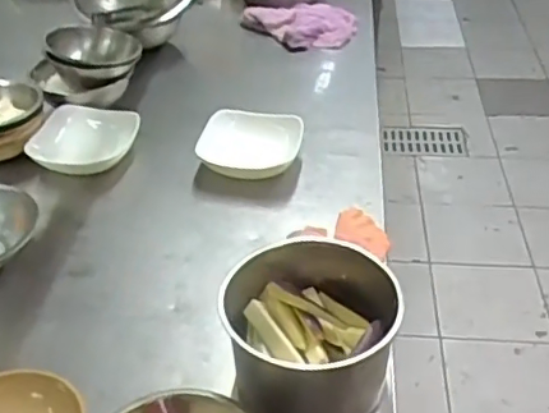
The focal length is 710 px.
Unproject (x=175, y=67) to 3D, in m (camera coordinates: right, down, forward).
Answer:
(-0.189, -0.266, 1.358)

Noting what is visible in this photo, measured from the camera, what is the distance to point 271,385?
0.696 m

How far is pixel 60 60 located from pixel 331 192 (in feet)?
1.581

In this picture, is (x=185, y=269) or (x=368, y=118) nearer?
(x=185, y=269)

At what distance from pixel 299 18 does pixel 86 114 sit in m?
0.531

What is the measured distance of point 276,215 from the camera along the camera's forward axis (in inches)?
38.56

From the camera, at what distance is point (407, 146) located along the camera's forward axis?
8.419ft

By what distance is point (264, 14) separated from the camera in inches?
58.49

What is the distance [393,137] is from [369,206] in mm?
1629

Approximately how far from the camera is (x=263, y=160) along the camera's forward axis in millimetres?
1032

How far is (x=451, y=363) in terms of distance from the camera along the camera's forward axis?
1776 millimetres

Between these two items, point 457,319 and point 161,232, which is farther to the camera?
point 457,319

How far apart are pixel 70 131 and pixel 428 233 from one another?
4.358 ft

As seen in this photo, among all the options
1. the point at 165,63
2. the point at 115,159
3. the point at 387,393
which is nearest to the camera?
the point at 387,393

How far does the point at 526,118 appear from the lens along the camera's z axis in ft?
8.960

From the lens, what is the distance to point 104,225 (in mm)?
968

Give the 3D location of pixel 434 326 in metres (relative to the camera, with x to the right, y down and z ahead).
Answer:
(0.414, 0.310, 1.856)

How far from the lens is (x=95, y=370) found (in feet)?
2.582

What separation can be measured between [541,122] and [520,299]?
3.374 feet

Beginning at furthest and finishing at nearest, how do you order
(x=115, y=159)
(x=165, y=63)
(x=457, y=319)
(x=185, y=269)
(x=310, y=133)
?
1. (x=457, y=319)
2. (x=165, y=63)
3. (x=310, y=133)
4. (x=115, y=159)
5. (x=185, y=269)

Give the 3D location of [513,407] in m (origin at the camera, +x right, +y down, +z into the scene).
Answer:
(0.559, 0.468, 1.681)

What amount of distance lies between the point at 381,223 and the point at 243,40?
2.056 ft

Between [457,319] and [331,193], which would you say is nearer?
[331,193]
